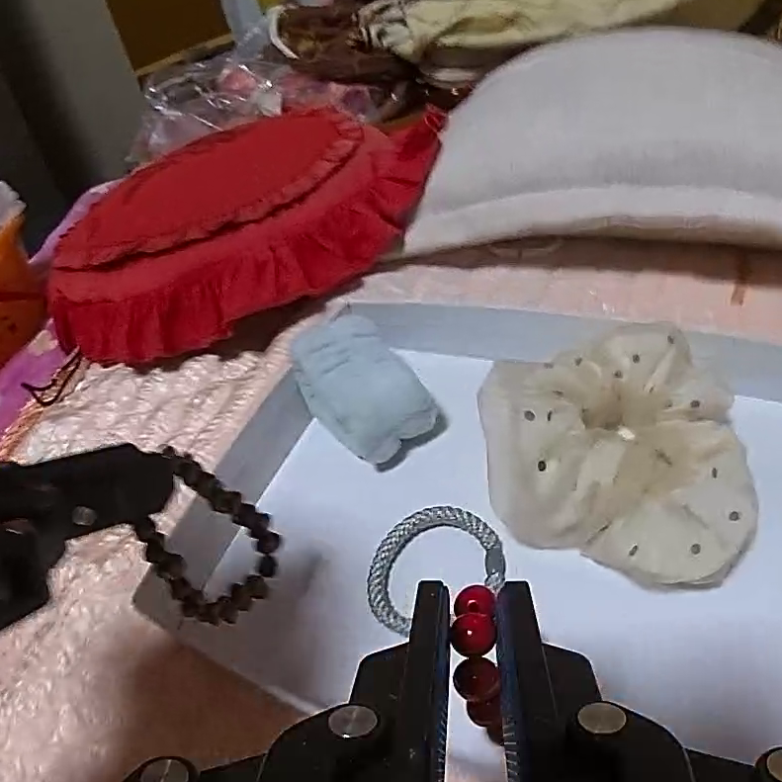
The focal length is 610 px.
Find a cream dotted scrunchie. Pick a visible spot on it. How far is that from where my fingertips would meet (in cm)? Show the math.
Where the fingertips would meet: at (462, 614), depth ≈ 12.9 cm
Cream dotted scrunchie: at (622, 457), depth ≈ 23.2 cm
Ahead = object depth - fingertip depth = 23.2 - 12.9 = 10.3 cm
Right of the fingertips ≈ 6.3 cm
Down from the fingertips ≈ -3.2 cm
Distance = sqrt(ahead^2 + right^2 + down^2) = sqrt(10.3^2 + 6.3^2 + (-3.2)^2) = 12.5 cm
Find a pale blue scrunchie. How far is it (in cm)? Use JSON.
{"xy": [365, 402], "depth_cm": 27.9}
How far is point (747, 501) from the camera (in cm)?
21.1
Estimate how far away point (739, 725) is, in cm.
18.1
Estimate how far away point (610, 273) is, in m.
0.37
